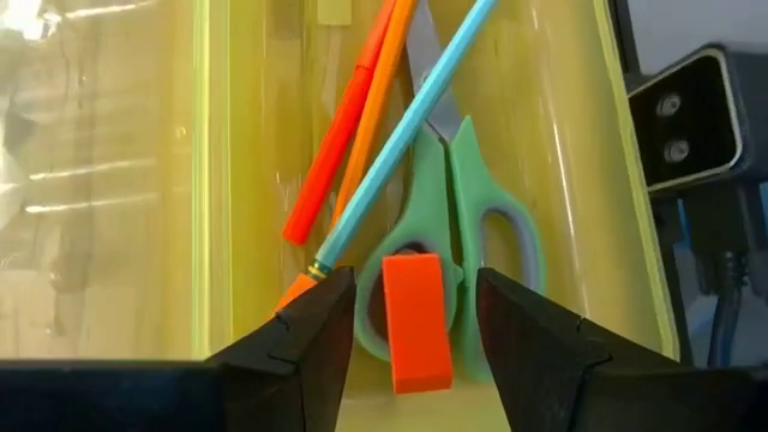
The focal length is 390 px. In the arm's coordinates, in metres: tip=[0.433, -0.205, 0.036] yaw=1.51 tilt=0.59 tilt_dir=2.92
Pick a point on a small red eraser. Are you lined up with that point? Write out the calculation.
Small red eraser: at (418, 323)
Where the gripper would land: (422, 287)
Error right in the image ≈ -0.001 m
Error up in the image ≈ -0.010 m
Image right, in the arm's axes = (cos(yaw), sin(yaw)) = (cos(1.51), sin(1.51)) = (0.061, 0.998)
Image up, in the arm's axes = (-sin(yaw), cos(yaw)) = (-0.998, 0.061)
Move = error right × image right + error up × image up = -0.001 × (0.061, 0.998) + (-0.010) × (-0.998, 0.061) = (0.010, -0.002) m
New position = tip + move = (0.433, -0.205) + (0.010, -0.002) = (0.443, -0.207) m
Length of the move = √(0.010² + (-0.002)²) = 0.010 m
Lined up (within 0.02 m)? 0.010 < 0.02, so yes
